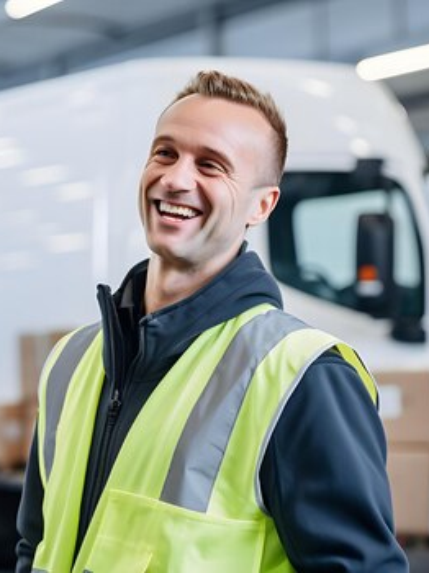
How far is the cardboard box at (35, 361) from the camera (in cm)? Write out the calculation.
Edges: (63, 328), (25, 400)
Physical span ≈ 41.6 cm
Span in the image = √((63 − 25)² + (400 − 328)²) = 81 px
Focal length ≈ 1230 px
Depth = focal length × physical span ÷ span in the image = 1230 × 41.6 ÷ 81 = 631.7 cm
